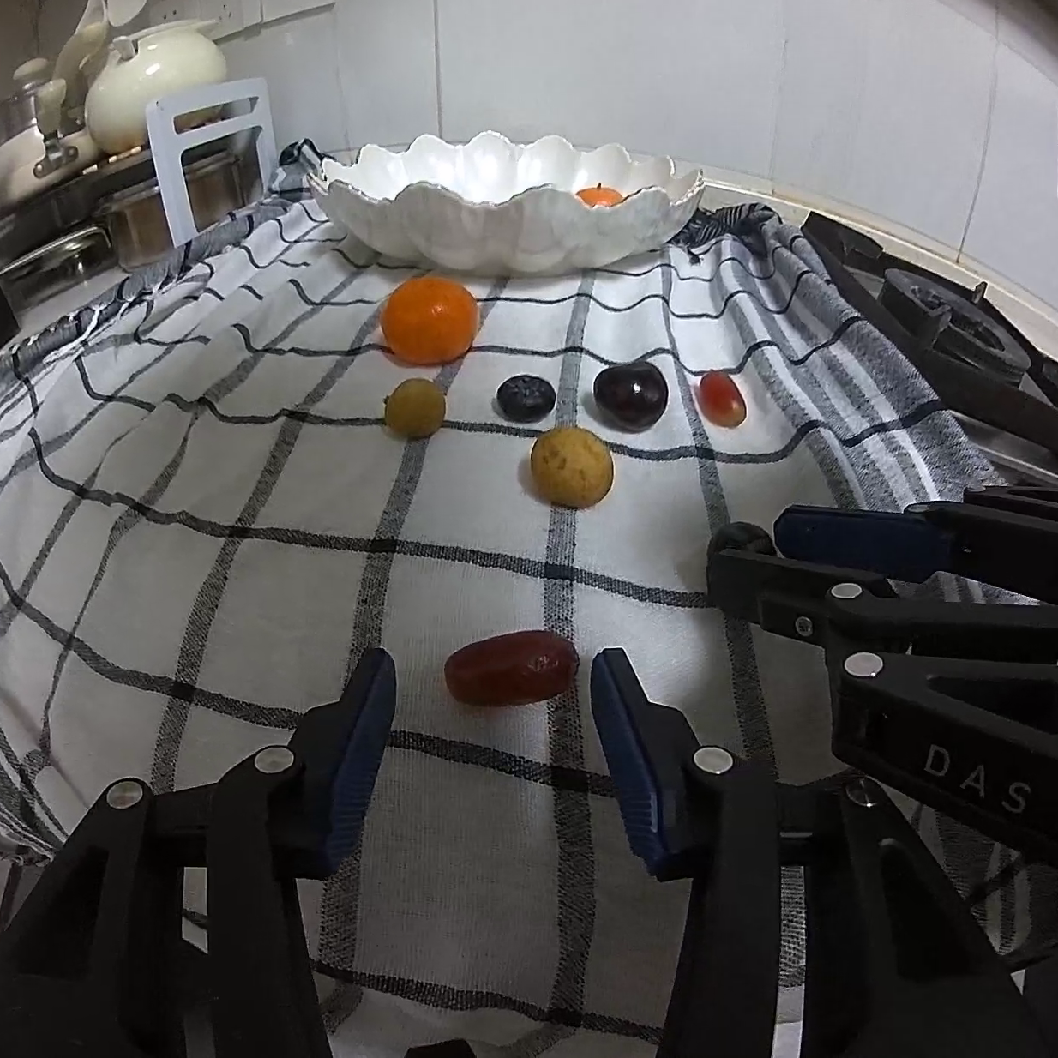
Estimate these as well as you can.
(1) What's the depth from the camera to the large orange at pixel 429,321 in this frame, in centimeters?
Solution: The large orange at pixel 429,321 sits about 21.4 cm away.
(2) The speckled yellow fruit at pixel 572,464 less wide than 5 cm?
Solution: Yes.
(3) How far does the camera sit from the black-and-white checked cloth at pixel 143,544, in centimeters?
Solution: Close to 16.1 cm.
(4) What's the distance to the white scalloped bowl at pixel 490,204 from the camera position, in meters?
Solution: About 0.232 m from the camera.
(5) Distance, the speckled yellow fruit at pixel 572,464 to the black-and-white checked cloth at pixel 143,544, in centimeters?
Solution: Close to 15.2 cm.
